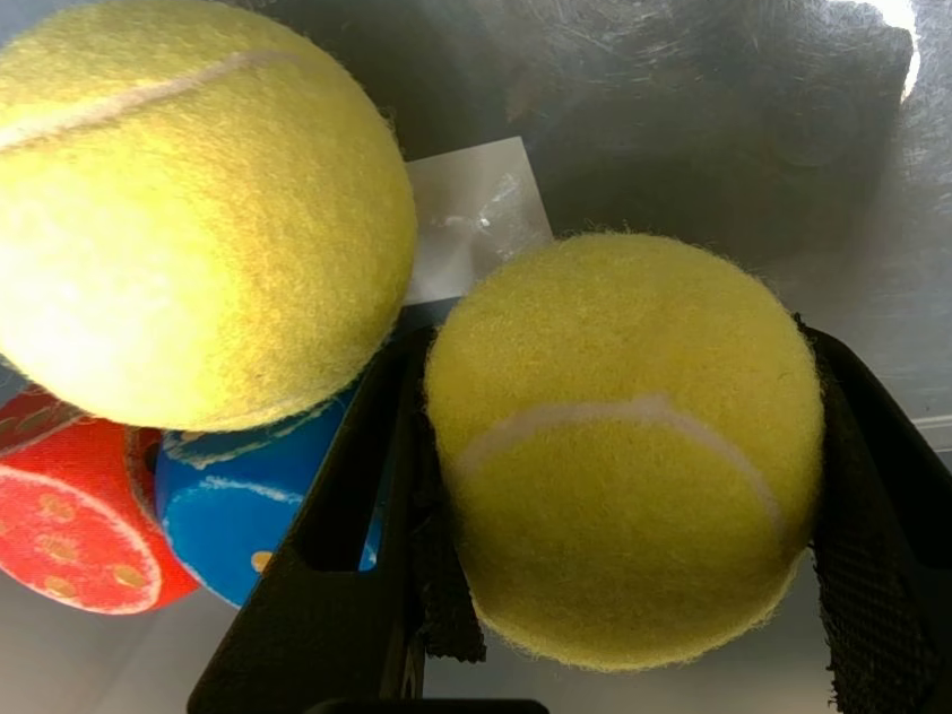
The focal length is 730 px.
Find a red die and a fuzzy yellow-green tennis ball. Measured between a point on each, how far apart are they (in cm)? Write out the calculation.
Red die: at (50, 466), depth ≈ 13.9 cm
Fuzzy yellow-green tennis ball: at (175, 203), depth ≈ 8.9 cm
Offset in the image plane ≈ 6.3 cm
Depth offset = 13.9 - 8.9 = 5.0 cm
Distance = √(offset in the image plane² + depth offset²) = √(6.3² + 5.0²) = 8.0 cm
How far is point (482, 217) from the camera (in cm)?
14.1
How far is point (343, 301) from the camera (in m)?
0.11
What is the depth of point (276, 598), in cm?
8.3
